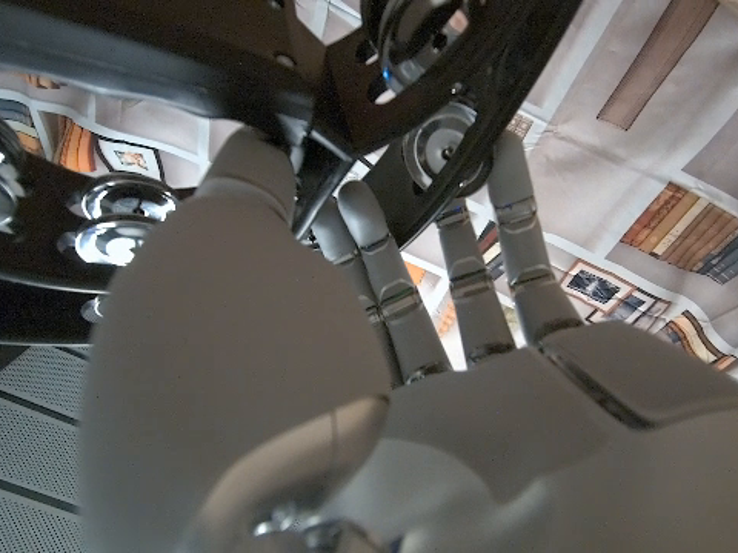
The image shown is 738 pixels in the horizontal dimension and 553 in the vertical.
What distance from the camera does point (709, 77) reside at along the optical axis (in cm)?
44.4

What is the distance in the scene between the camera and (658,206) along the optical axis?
535 millimetres

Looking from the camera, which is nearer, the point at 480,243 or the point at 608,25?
the point at 608,25

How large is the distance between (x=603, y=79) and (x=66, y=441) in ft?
5.38

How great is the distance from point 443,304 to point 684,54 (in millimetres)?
495

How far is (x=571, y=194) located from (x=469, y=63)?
0.55 m

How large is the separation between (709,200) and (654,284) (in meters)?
0.15

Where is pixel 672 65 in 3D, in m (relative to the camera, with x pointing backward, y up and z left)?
(-0.445, 0.255, -0.400)

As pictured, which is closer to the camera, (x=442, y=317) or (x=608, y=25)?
(x=608, y=25)

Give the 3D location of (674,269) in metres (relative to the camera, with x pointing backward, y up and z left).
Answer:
(-0.583, 0.011, -0.534)

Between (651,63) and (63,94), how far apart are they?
3.088 feet

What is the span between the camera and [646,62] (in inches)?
17.65

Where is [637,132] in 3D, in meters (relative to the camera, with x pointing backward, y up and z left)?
(-0.491, 0.192, -0.390)

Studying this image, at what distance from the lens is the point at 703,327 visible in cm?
61.9

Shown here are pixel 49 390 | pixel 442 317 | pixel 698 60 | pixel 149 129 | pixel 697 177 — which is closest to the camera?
pixel 698 60

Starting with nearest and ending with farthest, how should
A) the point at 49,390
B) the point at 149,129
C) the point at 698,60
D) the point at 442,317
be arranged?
the point at 698,60
the point at 149,129
the point at 442,317
the point at 49,390

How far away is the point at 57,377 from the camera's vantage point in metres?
1.23

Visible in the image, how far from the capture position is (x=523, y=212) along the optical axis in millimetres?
124

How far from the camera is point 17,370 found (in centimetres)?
120.2

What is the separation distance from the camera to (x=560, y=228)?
23.02 inches

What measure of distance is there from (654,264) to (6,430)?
1772 millimetres

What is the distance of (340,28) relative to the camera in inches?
19.72

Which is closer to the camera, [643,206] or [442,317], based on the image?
[643,206]
